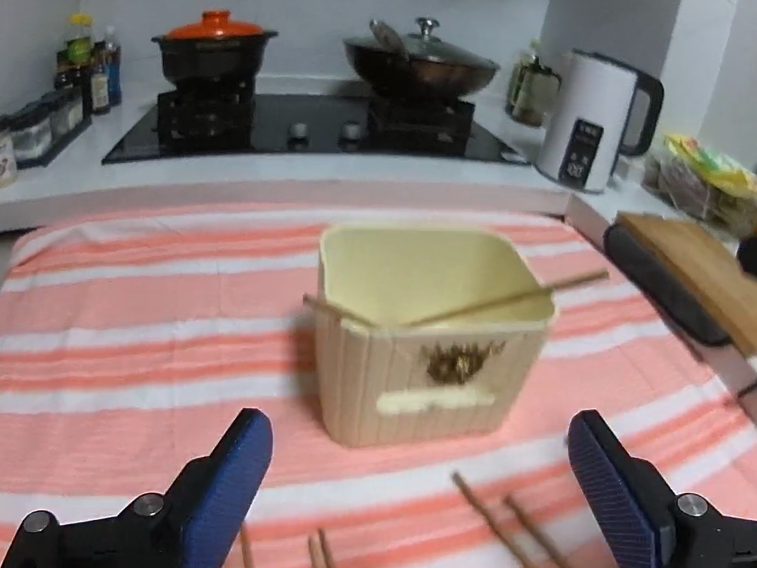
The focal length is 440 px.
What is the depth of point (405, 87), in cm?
73.6
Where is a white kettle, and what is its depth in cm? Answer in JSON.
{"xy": [598, 121], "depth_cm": 63.8}
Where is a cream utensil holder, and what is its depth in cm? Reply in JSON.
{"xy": [432, 336], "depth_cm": 25.8}
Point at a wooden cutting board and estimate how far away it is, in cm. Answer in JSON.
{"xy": [715, 276], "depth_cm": 50.7}
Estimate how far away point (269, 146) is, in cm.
63.0
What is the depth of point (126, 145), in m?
0.574
